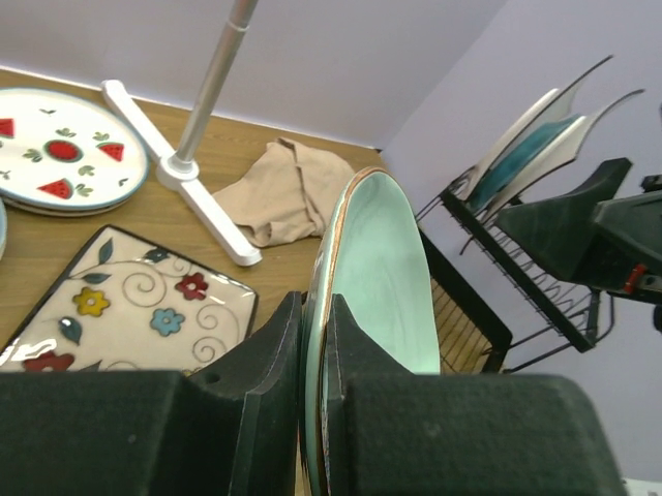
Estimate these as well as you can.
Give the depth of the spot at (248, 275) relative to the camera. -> 582 millimeters.
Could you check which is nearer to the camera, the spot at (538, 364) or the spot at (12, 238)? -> The spot at (12, 238).
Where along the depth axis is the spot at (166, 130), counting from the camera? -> 665 millimeters.
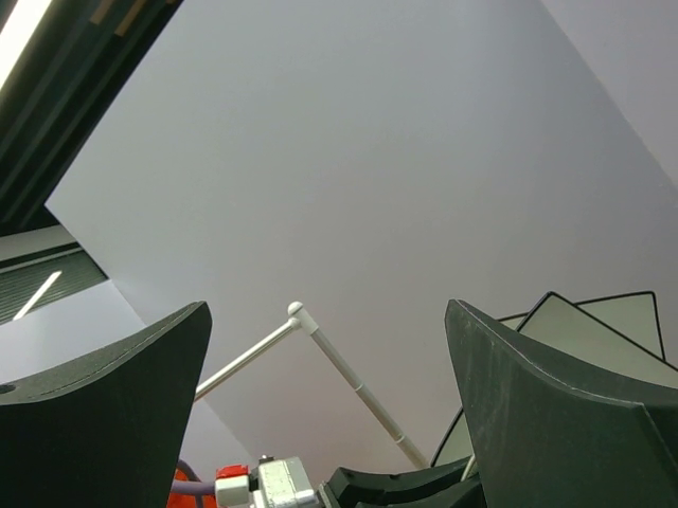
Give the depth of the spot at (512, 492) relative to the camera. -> 92 millimeters.
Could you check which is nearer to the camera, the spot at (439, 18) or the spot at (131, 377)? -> The spot at (131, 377).
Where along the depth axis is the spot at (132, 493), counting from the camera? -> 95 millimeters.
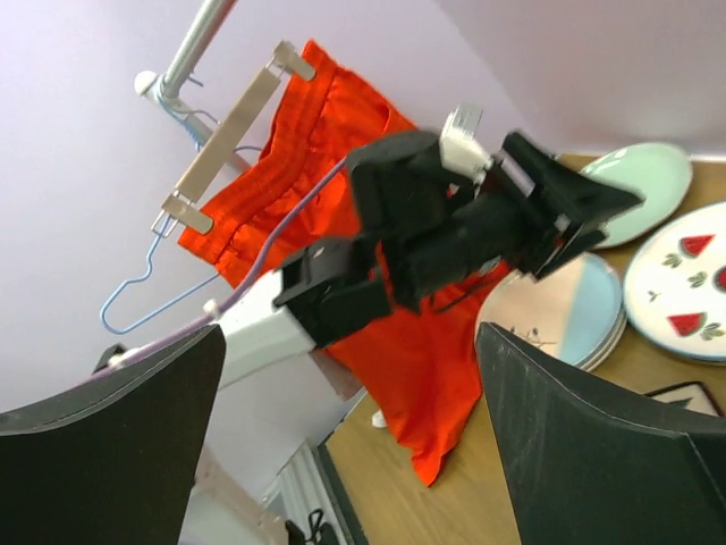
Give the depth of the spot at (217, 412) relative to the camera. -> 789 millimeters.
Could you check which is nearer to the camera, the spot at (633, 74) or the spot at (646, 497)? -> The spot at (646, 497).
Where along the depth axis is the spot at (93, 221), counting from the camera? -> 638 millimeters.
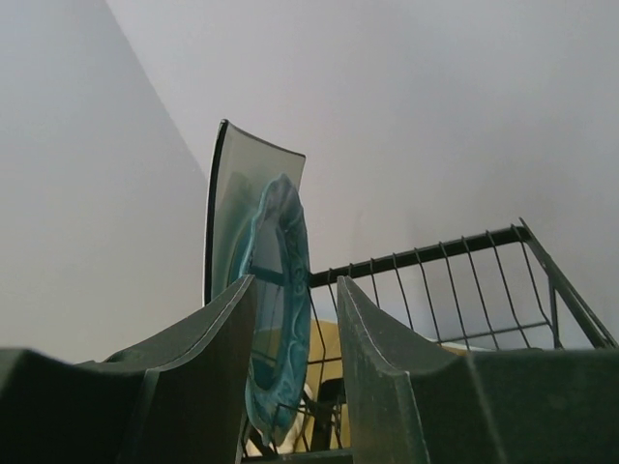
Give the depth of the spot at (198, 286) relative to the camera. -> 742 millimeters.
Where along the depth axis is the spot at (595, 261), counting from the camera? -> 436 millimeters.
